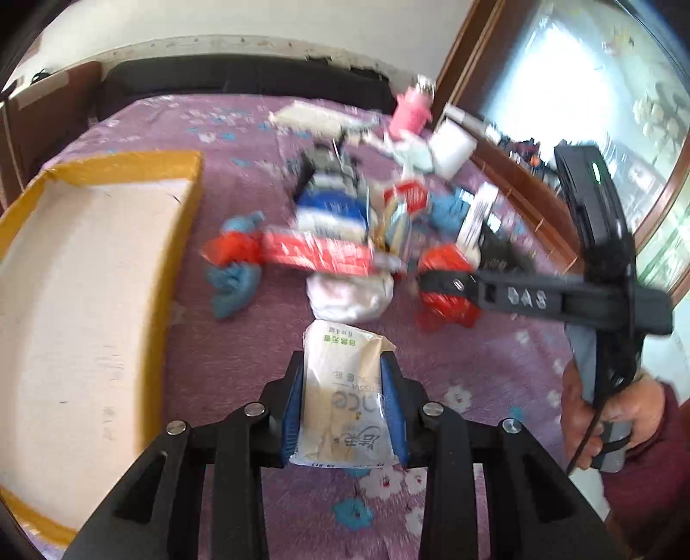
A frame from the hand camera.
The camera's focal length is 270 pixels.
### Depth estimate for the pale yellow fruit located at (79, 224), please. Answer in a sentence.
I don't see the pale yellow fruit anywhere in the frame.

### Where in the image do you see a pale tissue pack, and how far from the camera (in millimetres)?
(342, 388), 106 mm

